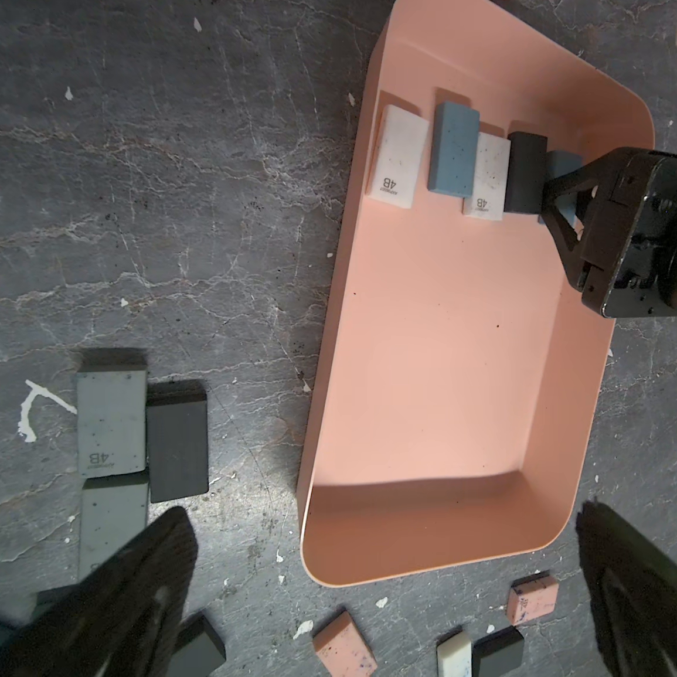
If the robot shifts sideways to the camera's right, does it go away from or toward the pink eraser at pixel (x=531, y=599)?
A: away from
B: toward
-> B
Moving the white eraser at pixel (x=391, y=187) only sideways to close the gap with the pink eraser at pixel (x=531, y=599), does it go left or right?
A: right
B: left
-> A
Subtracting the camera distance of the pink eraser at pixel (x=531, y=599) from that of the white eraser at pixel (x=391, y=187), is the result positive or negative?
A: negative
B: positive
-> A
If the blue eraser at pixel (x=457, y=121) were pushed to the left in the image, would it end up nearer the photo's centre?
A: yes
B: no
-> A
